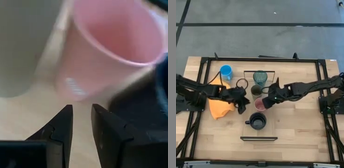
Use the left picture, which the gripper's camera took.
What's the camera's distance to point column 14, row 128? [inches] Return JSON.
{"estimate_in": 5.8}
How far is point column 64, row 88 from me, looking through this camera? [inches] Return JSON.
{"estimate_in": 6.6}
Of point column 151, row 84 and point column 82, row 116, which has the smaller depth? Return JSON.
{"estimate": "point column 151, row 84"}
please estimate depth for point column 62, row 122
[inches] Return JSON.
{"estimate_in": 2.9}
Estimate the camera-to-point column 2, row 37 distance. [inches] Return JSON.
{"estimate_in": 3.2}
